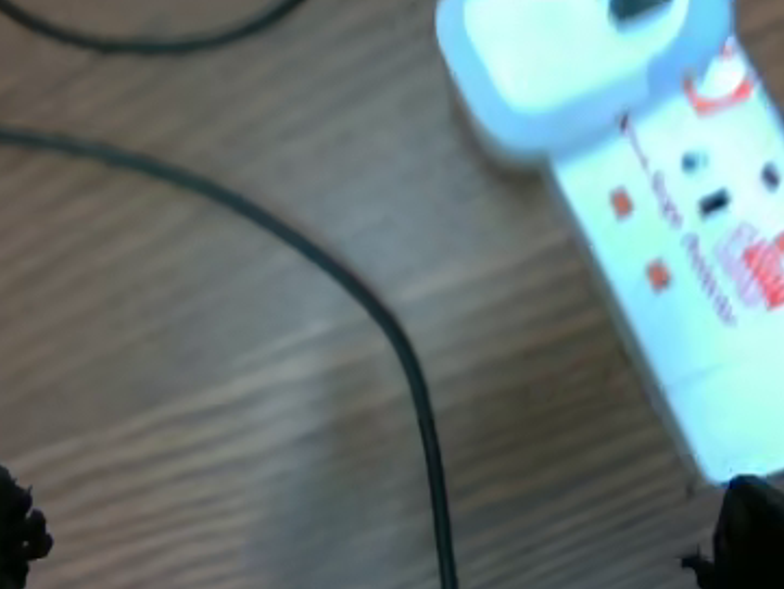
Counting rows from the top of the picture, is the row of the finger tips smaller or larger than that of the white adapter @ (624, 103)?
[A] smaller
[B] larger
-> B
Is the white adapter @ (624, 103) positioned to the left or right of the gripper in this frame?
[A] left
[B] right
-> B
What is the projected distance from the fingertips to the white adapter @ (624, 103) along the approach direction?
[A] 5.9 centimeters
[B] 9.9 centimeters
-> B
